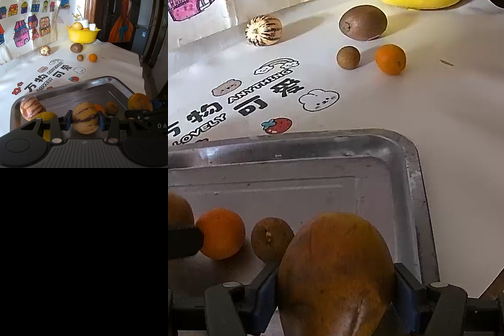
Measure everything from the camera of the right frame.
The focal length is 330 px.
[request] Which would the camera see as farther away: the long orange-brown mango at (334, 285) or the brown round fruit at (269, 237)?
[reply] The brown round fruit
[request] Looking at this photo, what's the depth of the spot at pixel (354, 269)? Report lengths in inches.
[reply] 4.4 in
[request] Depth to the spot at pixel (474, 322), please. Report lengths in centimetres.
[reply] 8.4 cm
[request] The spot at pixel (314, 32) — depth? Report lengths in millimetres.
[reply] 477 mm
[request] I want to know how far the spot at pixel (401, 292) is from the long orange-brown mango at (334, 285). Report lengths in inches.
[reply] 1.0 in
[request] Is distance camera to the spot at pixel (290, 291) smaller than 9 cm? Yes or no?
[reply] No
